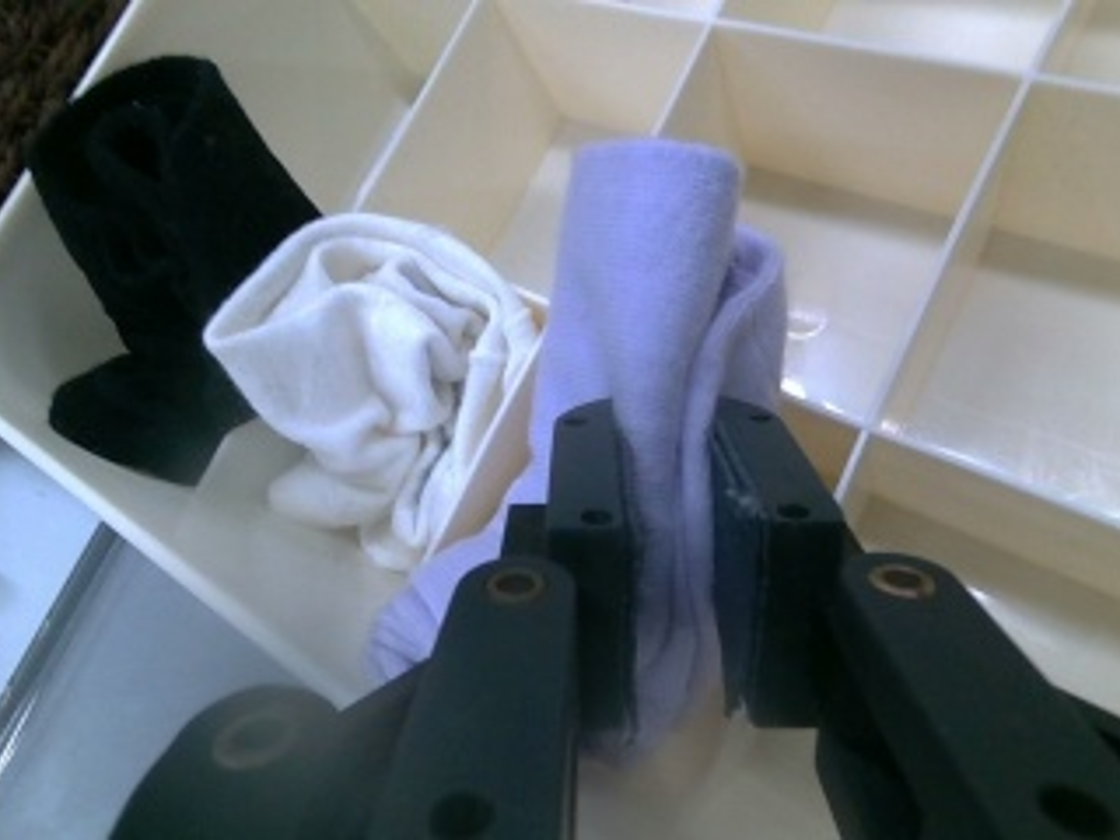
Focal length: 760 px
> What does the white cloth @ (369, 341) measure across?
2.0 inches.
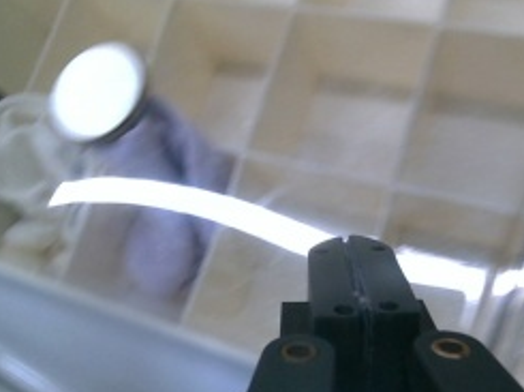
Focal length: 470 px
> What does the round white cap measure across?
1.5 inches.
